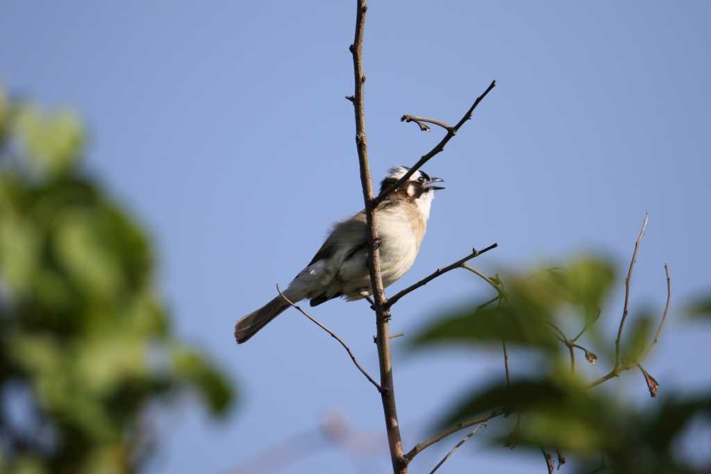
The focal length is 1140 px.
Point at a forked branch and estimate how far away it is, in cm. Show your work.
Pixel: (436, 148)
Endpoints: (371, 207), (493, 80)
Size in pixels = sqrt((493 - 371)^2 + (207 - 80)^2) = 176 px
Real size ≈ 12.0 cm
Distance from the camera = focal length * real size / size in pixels = 1140 * 12.0 / 176 = 77.7 cm
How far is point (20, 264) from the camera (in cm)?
35.5
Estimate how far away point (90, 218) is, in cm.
35.9
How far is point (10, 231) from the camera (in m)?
0.357
